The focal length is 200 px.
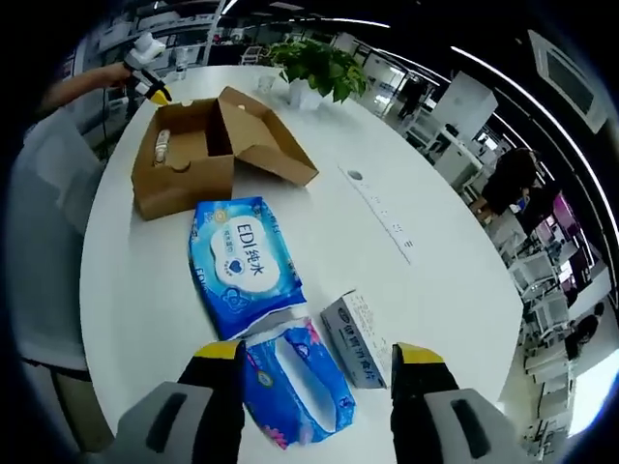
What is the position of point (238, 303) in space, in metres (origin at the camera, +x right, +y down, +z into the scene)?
(-0.084, 0.057, 0.200)

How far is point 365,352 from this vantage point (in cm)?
19.5

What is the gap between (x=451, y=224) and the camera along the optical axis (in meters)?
0.546

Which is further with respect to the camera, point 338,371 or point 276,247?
point 276,247

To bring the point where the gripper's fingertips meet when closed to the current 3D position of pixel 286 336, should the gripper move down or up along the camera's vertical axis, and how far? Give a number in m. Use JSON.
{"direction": "down", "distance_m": 0.028}

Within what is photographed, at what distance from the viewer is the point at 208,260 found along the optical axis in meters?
0.217

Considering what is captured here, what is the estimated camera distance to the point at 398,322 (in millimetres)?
294

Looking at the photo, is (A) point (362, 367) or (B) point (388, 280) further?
(B) point (388, 280)

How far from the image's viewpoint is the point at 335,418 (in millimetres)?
143

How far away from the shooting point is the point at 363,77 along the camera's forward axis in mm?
538

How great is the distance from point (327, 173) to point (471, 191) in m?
2.845

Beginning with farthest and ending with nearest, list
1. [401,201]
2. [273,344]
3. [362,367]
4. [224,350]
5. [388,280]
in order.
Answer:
[401,201] → [388,280] → [362,367] → [273,344] → [224,350]

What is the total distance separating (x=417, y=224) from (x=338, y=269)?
0.910ft

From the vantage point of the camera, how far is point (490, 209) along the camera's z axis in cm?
181.2

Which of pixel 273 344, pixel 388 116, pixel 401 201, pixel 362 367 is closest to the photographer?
pixel 273 344

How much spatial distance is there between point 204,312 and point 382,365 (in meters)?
0.212

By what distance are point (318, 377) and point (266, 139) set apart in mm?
445

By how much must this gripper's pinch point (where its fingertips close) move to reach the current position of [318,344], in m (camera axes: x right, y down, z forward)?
(-0.011, 0.045, 0.071)

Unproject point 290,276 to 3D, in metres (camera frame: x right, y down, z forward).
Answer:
(-0.032, 0.033, 0.237)

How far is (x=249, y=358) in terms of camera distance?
0.163 meters

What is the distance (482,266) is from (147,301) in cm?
80.4

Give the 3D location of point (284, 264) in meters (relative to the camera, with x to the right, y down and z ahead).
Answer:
(-0.040, 0.019, 0.243)

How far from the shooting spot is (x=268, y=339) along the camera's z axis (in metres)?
0.180

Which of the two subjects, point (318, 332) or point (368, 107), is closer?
point (318, 332)

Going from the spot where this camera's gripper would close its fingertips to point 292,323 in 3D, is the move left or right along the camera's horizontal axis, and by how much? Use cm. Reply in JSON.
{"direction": "left", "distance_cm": 3.8}

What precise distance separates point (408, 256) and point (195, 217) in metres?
0.379

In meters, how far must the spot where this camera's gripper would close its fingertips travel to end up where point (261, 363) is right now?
0.086
